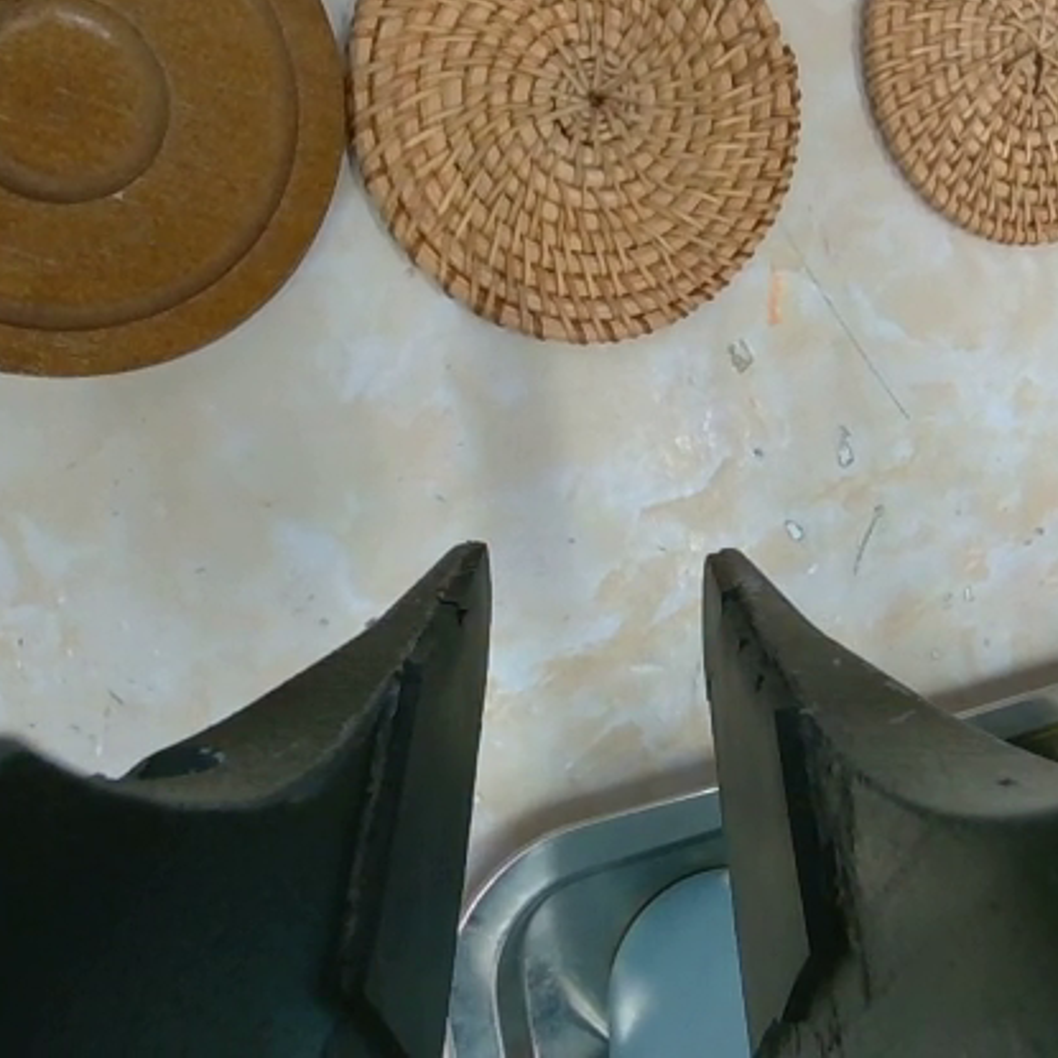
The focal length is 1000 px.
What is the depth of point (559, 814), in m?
0.242
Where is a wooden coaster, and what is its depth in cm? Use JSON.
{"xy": [54, 100], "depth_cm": 19.3}
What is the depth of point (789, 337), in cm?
25.1
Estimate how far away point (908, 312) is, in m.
0.260
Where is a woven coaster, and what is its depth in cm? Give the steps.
Location: (574, 82)
Opposite edges: (373, 198), (763, 3)
Apparent size = √((763 - 373)² + (198 - 3)²) = 436 px
Physical size ≈ 10.4 cm
Distance from the camera = focal length × physical size / apparent size = 1000 × 10.4 / 436 = 23.9 cm
